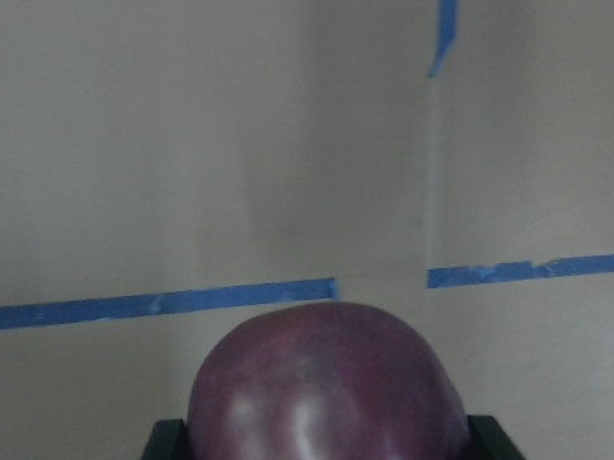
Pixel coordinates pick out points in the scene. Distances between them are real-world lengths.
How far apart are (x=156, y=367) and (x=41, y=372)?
51 mm

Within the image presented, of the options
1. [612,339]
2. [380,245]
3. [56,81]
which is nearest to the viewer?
[56,81]

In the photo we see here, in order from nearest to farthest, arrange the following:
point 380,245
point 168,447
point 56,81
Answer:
point 168,447 → point 56,81 → point 380,245

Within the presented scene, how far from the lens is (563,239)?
32.0cm

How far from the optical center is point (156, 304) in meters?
0.267

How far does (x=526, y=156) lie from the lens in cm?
30.8

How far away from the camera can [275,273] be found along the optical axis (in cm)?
28.0

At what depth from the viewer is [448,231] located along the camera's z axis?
0.301 m

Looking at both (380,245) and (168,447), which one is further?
(380,245)

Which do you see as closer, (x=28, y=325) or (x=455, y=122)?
(x=28, y=325)

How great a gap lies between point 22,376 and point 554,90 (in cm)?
29.1

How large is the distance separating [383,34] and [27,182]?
0.174m

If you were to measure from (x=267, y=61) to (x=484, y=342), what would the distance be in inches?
7.15

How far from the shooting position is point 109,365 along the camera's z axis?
0.265 m

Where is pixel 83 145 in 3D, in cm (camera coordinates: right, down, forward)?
(-9.7, -3.7, 25.1)

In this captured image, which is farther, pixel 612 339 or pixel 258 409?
pixel 612 339

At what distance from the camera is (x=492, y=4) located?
29.2 cm

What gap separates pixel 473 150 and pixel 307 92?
90 mm

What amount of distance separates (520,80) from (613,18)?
0.062 metres

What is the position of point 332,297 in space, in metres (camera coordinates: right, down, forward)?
(0.012, 0.033, 0.289)

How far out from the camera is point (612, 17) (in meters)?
0.311

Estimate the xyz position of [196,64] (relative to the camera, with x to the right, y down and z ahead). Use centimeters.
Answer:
(-4.9, -7.3, 25.9)

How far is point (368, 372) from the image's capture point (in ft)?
0.481
